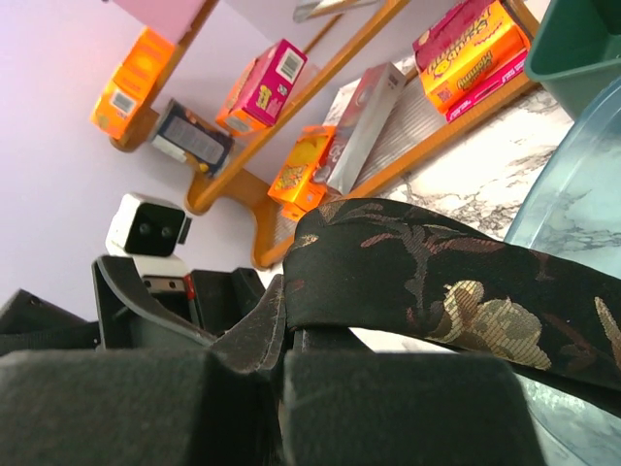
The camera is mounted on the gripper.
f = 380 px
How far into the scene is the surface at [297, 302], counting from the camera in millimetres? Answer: 94 millimeters
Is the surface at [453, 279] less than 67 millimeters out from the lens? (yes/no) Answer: no
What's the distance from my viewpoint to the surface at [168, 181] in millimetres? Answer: 657 millimeters
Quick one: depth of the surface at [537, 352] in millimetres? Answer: 93 millimeters
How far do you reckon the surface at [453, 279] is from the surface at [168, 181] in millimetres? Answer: 639 millimeters
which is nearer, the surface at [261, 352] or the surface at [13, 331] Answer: the surface at [261, 352]
